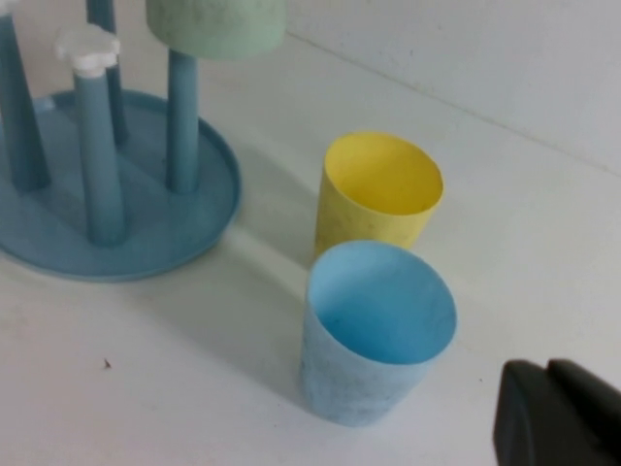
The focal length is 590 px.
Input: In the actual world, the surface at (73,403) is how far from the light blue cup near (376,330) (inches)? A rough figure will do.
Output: 7
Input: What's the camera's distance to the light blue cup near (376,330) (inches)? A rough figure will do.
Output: 14
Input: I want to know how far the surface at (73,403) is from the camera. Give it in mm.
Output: 322
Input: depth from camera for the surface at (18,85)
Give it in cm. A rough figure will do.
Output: 35
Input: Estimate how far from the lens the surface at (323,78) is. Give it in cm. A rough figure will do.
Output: 58
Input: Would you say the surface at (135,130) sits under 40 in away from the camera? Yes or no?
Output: yes
